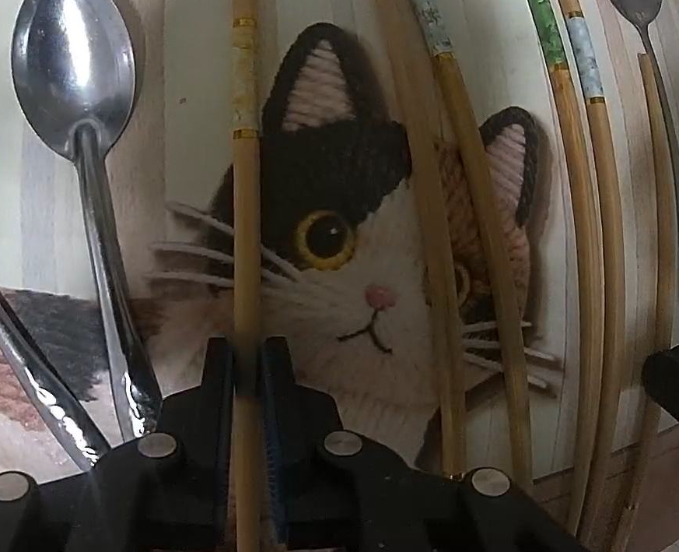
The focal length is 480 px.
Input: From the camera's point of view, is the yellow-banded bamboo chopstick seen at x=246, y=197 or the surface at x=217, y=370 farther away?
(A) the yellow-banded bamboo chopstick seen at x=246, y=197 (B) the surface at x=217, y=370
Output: A
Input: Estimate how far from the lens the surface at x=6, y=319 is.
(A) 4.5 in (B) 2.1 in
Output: A
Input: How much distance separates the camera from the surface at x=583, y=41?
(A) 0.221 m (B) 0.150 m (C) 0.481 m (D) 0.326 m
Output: B
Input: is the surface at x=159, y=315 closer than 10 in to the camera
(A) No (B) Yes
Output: B
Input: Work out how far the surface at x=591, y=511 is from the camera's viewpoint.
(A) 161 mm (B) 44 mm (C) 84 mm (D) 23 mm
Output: A
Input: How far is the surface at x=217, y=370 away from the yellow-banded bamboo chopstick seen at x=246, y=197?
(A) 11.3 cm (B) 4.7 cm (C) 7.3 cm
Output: B
